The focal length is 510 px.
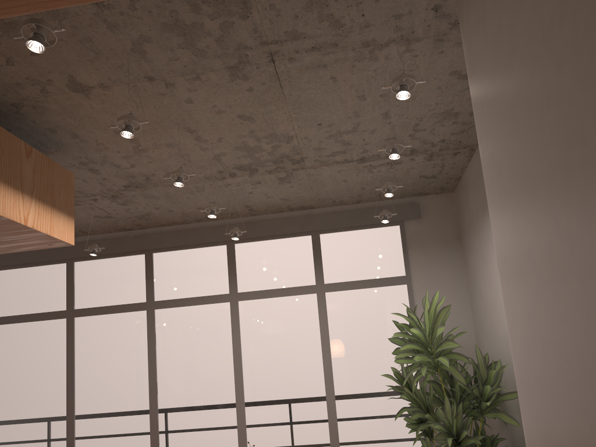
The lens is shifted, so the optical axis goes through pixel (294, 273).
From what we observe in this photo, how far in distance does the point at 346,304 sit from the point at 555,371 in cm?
445

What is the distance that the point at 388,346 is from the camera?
223 inches

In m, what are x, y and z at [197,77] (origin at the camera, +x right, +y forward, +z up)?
(-0.61, 3.21, 1.23)

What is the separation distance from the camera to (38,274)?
6394 millimetres

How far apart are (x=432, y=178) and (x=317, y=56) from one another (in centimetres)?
265

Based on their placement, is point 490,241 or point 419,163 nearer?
point 490,241

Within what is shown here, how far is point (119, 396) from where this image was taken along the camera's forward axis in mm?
5986

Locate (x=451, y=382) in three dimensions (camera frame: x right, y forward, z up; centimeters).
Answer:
(137, 447, -95)

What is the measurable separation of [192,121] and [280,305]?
2.68 meters

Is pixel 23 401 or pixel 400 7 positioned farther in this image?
pixel 23 401

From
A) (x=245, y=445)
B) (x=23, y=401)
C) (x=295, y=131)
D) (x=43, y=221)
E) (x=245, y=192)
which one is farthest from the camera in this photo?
(x=23, y=401)

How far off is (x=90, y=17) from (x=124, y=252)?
3.95m

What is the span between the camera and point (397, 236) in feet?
19.3

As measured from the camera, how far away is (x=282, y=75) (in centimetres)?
327

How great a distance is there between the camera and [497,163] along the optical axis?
168 centimetres

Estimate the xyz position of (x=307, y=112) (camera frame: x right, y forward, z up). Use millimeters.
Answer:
(99, 3768, 1179)

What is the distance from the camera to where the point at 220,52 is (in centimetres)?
298

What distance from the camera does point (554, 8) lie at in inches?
45.0

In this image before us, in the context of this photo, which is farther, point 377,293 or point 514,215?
point 377,293

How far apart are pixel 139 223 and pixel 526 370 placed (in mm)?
5205

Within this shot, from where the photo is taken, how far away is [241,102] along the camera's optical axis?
3.56 meters

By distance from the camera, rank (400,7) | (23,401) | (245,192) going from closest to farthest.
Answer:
(400,7)
(245,192)
(23,401)

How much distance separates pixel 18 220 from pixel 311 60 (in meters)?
2.10
